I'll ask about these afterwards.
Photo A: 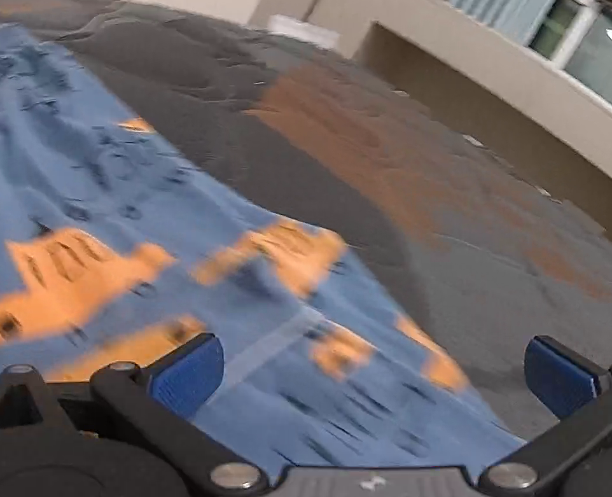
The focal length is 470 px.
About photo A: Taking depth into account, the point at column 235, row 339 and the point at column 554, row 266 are 19.7 in apart.
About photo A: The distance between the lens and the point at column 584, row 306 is 19.0 in.
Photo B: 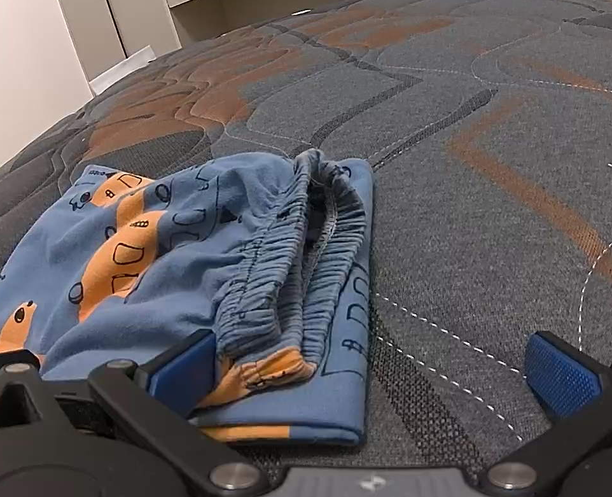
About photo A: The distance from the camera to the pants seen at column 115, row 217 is 7.9 in.
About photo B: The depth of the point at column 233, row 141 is 16.2 in.
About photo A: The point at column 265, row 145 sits 15.4 in from the camera.
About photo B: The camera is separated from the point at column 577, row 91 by 12.0 in.
